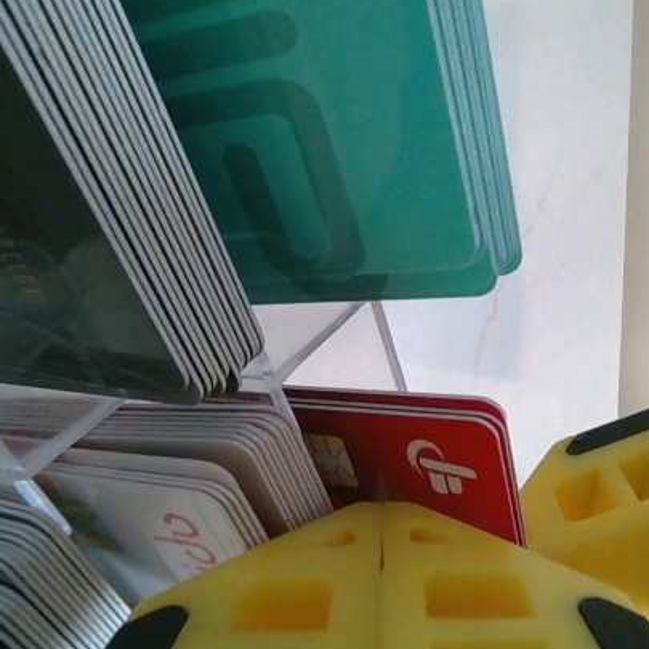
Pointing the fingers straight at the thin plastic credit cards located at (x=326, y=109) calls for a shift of 0.6 cm to the left and 6.2 cm up.
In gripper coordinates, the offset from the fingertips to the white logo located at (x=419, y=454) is 0.5 cm to the right, 1.6 cm up and 0.1 cm back.
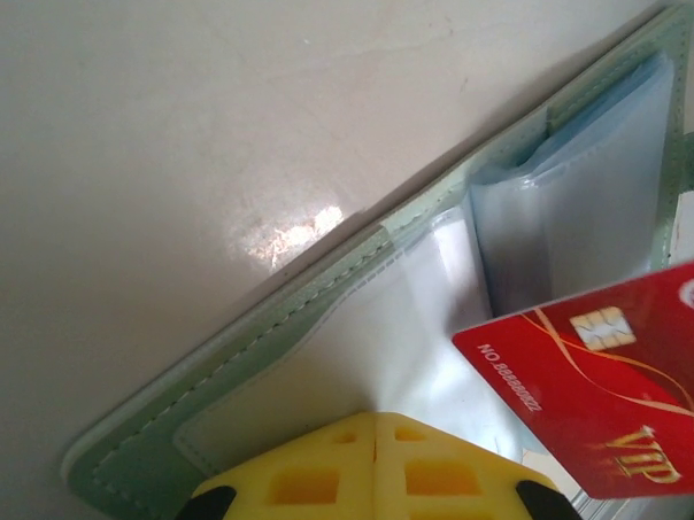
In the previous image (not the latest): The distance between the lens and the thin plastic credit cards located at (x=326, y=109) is 6.3 cm.
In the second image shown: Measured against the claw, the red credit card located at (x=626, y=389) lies right.
